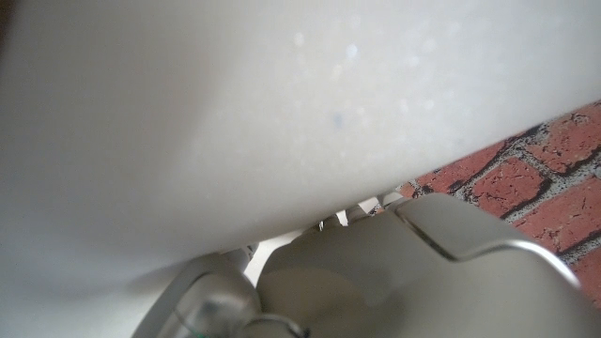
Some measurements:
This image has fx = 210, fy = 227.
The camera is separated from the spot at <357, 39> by 6 centimetres.
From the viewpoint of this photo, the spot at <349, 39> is 6 centimetres away.
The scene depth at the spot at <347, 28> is 6 centimetres.
